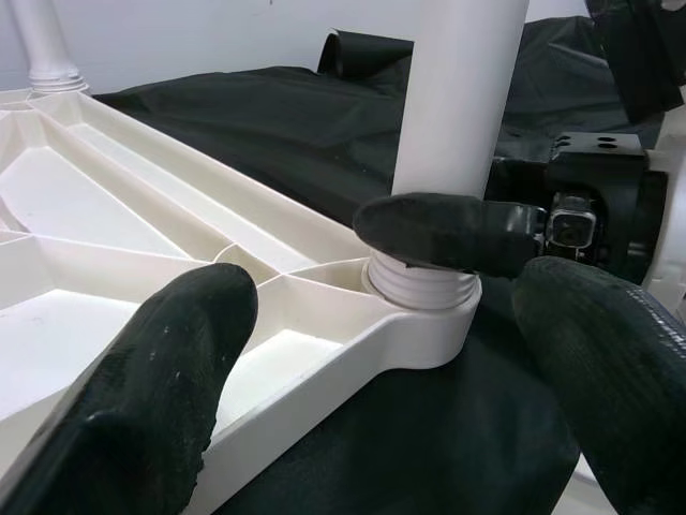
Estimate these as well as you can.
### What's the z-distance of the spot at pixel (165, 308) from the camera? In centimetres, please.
Approximately 7.2 cm

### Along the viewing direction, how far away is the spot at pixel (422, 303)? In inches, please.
Approximately 7.1 in

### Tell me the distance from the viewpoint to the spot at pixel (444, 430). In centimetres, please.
Approximately 16.7 cm

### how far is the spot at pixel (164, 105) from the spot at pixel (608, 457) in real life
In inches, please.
Approximately 18.8 in

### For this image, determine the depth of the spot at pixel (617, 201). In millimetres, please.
Approximately 133 mm

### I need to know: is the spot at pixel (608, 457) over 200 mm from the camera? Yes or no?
No

